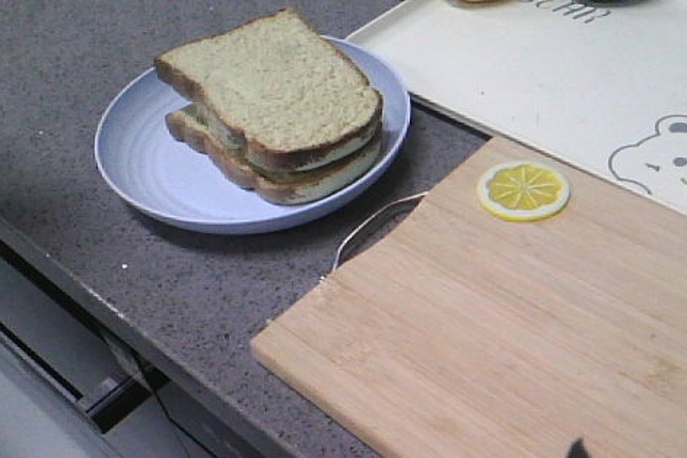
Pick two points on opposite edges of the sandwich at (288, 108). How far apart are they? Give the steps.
Actual size ≈ 14.1 cm
Edge pixels: (187, 144), (368, 80)
Size in pixels = √((368 − 187)² + (144 − 80)²) = 192 px
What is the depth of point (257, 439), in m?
0.397
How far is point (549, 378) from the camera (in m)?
0.373
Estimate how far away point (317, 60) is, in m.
0.507
